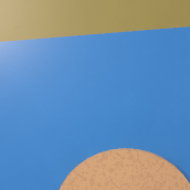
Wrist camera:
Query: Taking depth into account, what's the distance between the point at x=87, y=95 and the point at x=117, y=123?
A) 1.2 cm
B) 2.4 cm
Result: B
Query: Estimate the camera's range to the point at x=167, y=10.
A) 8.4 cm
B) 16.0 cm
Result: B
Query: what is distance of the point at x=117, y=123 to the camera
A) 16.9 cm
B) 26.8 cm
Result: A
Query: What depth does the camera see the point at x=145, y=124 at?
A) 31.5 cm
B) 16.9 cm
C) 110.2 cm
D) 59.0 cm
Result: B
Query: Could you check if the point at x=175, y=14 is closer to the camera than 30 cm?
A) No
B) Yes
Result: B
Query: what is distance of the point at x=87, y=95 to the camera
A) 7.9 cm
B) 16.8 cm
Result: B
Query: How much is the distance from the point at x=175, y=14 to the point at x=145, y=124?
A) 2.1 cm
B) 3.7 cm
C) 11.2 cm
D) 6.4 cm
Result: D
